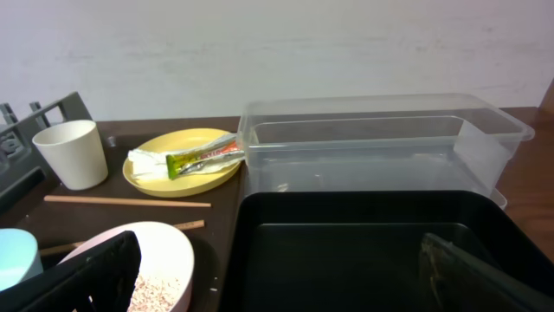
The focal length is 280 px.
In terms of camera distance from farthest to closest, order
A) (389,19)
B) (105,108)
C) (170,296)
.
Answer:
(105,108) → (389,19) → (170,296)

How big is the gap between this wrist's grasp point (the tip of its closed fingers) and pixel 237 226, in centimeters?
19.1

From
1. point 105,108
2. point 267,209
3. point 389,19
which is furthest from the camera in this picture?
point 105,108

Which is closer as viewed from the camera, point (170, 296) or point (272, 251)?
point (170, 296)

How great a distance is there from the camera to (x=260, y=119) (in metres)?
0.410

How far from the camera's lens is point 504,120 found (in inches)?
13.24

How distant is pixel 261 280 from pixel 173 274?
0.085 m

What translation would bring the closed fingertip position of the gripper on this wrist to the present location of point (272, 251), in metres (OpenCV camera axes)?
(-0.002, 0.067, 0.202)

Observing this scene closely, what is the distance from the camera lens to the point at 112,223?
34.5 cm

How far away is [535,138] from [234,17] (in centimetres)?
57.7

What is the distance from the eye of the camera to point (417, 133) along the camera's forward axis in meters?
0.445

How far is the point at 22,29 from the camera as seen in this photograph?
0.538 meters

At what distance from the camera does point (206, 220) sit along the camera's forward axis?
341mm

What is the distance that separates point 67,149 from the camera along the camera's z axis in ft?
1.177

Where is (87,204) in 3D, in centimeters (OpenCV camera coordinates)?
(-25.3, 6.8, 37.8)

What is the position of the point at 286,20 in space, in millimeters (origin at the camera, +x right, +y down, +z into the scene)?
(23, -251, 522)

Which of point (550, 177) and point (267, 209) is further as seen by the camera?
point (550, 177)

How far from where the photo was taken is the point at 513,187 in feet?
1.229

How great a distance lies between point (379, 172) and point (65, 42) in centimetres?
62.7

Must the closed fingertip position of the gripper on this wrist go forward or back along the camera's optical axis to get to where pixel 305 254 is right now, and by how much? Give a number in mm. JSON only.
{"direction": "forward", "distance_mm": 198}

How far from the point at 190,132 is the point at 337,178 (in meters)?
0.295

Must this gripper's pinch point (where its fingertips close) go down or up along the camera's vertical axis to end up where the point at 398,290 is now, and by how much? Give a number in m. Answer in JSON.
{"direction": "down", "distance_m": 0.088}

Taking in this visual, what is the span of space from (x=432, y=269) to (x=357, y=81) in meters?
0.536

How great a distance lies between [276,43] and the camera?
543 mm

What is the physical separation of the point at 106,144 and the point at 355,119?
457mm

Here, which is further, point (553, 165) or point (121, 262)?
point (553, 165)

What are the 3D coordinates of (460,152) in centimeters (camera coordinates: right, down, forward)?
(22.7, -0.3, 34.1)
